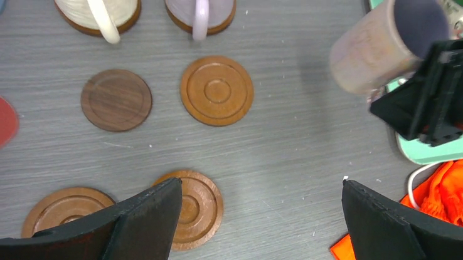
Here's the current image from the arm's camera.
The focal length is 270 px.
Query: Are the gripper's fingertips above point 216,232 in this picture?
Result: yes
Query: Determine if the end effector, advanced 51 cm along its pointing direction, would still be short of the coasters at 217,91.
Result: no
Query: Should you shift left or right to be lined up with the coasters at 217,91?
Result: left
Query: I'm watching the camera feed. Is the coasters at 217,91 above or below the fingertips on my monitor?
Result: above
